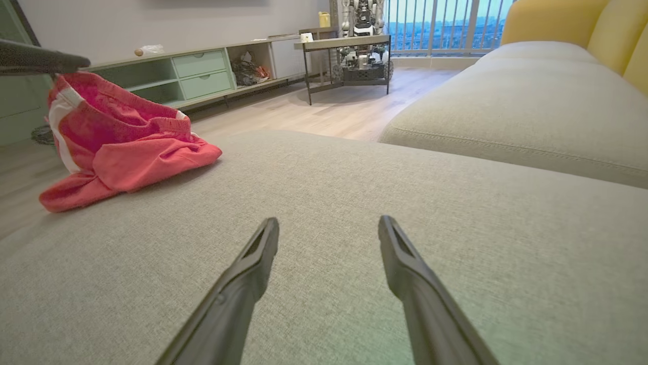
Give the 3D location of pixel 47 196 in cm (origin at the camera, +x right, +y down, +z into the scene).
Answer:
(-34.0, -0.8, 29.0)

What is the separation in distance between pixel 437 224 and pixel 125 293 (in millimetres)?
243

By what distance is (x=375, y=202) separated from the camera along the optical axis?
231mm

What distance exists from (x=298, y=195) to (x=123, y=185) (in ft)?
0.726

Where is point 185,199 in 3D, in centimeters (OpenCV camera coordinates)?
(-15.5, -0.4, 27.6)

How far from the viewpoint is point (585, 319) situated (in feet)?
0.408

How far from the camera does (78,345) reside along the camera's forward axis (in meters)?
0.155

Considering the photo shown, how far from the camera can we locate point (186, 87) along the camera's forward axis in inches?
73.82

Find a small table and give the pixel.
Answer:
(344, 42)

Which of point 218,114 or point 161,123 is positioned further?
point 218,114

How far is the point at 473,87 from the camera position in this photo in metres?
0.643

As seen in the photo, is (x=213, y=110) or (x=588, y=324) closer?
(x=588, y=324)

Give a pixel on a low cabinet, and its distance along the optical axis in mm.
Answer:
(202, 76), 1938 mm

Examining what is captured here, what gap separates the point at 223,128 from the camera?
1.819 m

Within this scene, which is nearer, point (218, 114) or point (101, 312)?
point (101, 312)

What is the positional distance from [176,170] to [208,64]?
82.33 inches

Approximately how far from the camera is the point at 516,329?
0.125 metres

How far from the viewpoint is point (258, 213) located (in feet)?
0.774

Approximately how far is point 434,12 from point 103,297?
14.205 ft

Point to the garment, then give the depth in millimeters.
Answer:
(122, 147), 295 millimeters
